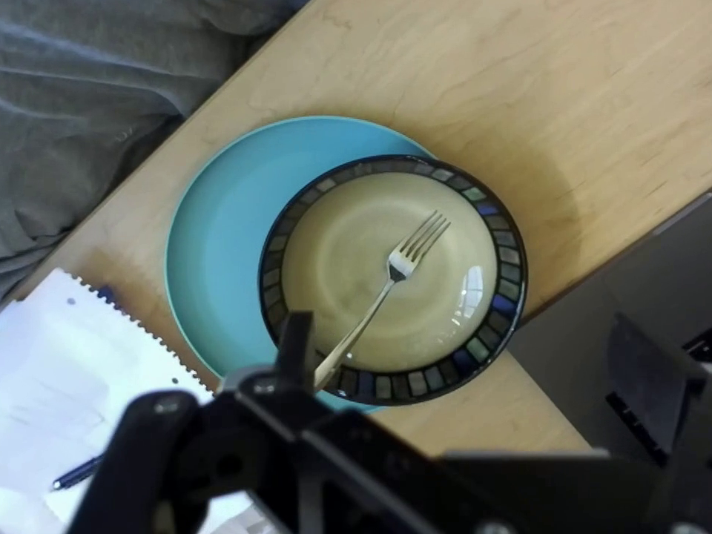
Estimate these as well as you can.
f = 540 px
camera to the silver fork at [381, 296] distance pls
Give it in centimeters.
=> Depth: 44.2 centimeters.
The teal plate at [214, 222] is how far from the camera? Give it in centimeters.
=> It's 43.7 centimeters away.
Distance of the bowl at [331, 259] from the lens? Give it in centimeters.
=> Close to 43.9 centimeters.
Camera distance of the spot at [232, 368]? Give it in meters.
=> 0.476 meters from the camera.
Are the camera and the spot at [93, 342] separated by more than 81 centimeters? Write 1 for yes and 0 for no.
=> 0
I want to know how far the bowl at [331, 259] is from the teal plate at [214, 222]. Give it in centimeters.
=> Roughly 9.8 centimeters.
